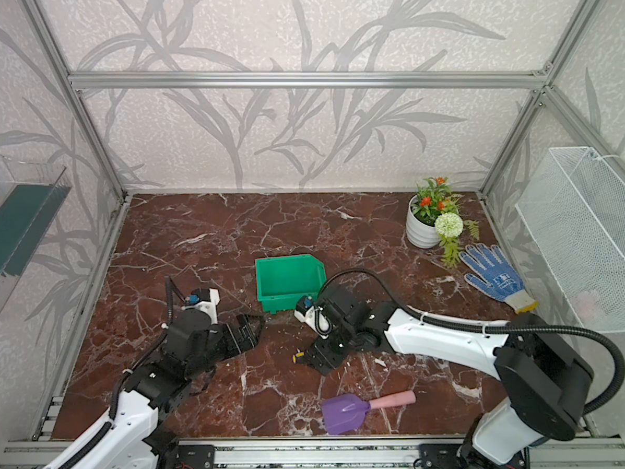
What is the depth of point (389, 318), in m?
0.62
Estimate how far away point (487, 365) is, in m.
0.49
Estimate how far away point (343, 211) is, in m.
1.19
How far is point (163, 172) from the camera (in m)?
1.22
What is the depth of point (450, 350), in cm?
53.9
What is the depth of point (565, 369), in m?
0.47
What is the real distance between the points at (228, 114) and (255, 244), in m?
0.37
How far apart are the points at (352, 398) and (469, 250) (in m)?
0.55
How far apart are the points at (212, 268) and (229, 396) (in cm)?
34.3
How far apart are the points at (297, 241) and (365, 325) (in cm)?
49.3
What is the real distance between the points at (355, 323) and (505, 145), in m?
0.80
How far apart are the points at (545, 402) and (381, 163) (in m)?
0.87
